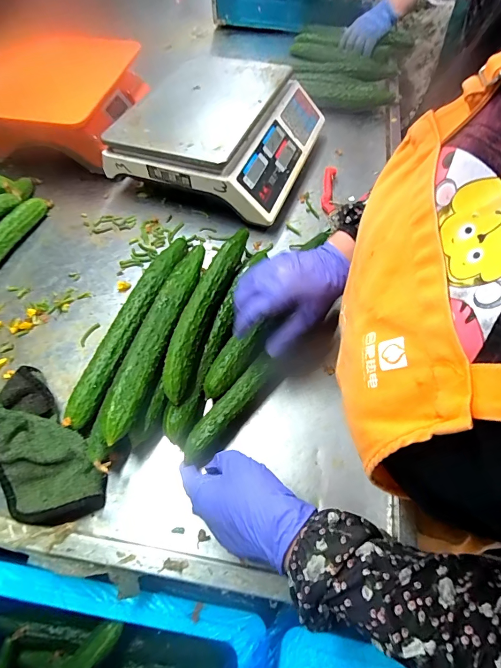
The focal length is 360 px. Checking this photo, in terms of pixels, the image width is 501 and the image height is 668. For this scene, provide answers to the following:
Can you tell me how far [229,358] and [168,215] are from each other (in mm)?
324

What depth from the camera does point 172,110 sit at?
604 mm

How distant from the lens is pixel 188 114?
0.59 m

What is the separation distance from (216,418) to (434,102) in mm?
1223

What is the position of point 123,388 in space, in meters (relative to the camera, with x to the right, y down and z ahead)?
(-0.135, 0.056, 0.397)

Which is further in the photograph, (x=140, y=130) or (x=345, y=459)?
(x=140, y=130)

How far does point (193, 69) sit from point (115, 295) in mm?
473

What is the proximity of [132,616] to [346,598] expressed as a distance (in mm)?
254

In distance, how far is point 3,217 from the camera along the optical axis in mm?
586

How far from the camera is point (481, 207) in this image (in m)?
0.18

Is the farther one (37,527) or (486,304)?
(37,527)

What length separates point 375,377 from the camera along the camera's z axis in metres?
0.22

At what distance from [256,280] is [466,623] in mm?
324

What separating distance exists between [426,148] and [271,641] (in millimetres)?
476

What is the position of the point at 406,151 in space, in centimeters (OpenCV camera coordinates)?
(11.0, -12.9, 23.9)

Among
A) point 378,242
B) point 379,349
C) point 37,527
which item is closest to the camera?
point 379,349

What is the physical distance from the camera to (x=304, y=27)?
91.5 cm

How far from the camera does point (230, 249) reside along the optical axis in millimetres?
505

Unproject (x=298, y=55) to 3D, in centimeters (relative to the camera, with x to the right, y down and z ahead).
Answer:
(12.6, -71.9, 87.2)

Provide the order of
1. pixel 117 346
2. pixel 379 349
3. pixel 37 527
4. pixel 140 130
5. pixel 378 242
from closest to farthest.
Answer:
pixel 379 349, pixel 378 242, pixel 37 527, pixel 117 346, pixel 140 130

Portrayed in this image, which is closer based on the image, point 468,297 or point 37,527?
point 468,297

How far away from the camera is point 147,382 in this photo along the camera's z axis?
0.41 metres

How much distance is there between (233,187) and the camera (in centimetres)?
53.9
